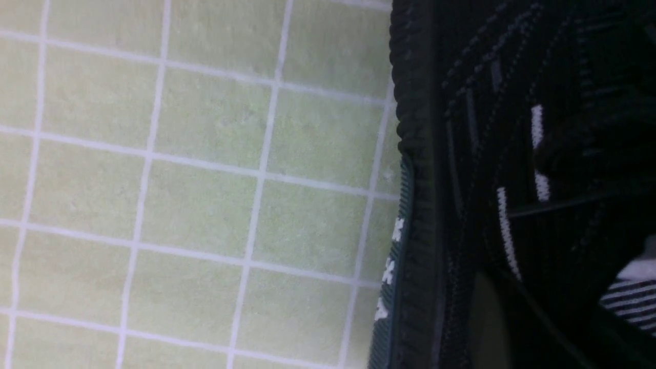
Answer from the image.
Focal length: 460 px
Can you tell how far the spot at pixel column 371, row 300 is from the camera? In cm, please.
21.2 cm
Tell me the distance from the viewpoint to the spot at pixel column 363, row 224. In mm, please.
211 mm
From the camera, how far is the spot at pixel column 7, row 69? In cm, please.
20.7 cm
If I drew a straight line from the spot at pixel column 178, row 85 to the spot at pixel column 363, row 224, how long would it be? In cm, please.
10.4 cm
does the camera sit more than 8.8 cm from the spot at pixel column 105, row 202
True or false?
true
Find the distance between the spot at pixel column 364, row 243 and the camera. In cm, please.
21.1 cm
